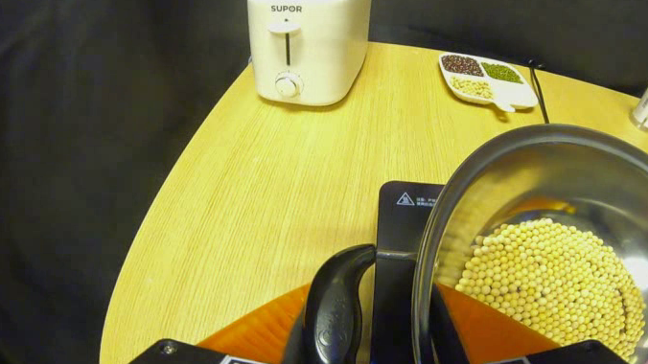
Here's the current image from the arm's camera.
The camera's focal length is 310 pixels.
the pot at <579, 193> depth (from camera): 16.9 centimeters
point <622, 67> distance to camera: 38.2 centimeters
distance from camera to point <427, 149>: 32.4 centimeters
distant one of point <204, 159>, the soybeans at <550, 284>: point <204, 159>
